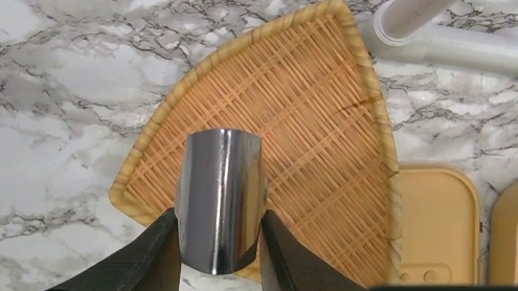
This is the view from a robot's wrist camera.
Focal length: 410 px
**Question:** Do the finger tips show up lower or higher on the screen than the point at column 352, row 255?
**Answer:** Higher.

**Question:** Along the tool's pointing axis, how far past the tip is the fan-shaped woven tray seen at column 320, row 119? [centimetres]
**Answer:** 16 centimetres.

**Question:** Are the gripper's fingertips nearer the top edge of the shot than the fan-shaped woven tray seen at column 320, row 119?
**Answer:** No.

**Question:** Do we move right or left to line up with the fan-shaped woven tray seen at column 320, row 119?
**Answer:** Right.

